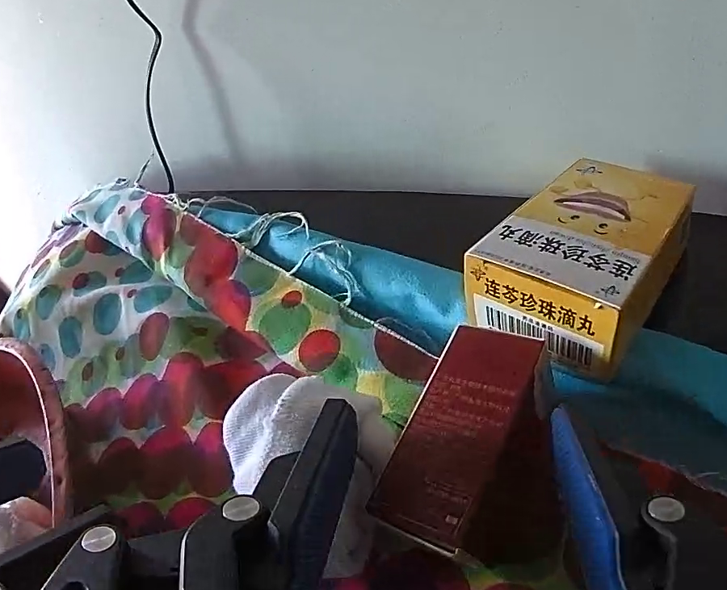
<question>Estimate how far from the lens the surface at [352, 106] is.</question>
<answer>9.5 in</answer>
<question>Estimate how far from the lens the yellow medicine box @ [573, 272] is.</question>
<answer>4.9 in</answer>
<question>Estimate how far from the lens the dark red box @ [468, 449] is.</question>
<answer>4.4 in</answer>
